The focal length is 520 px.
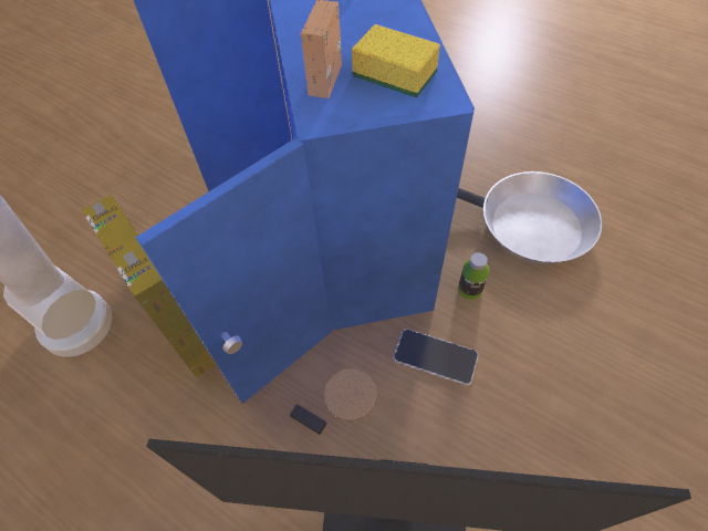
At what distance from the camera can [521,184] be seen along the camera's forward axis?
116.4cm

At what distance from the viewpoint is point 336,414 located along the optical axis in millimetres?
913

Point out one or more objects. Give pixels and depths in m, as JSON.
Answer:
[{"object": "block", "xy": [308, 418], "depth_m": 0.902}, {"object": "box", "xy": [322, 48], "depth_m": 0.581}, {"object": "phone", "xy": [436, 356], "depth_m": 0.962}, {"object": "pan", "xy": [540, 217], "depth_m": 1.137}]

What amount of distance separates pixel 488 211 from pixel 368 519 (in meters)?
0.650

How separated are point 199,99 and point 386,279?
0.490 metres

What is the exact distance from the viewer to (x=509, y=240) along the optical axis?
1.105 metres

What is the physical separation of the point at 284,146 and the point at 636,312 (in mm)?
781

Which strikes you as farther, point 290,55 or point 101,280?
point 101,280

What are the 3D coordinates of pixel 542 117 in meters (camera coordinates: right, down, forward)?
(0.474, -0.371, 1.314)

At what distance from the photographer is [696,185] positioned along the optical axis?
1.178 m

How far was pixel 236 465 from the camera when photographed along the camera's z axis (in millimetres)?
539

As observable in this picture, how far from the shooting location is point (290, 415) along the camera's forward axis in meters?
0.907

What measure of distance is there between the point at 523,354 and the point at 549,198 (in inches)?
15.34

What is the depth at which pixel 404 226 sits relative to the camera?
77.5cm

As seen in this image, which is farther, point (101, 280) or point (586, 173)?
point (586, 173)

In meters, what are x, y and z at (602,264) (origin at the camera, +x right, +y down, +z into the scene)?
(0.508, -0.001, 1.070)

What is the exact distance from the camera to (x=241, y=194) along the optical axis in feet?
1.900

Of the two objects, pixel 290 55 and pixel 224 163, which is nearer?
pixel 290 55
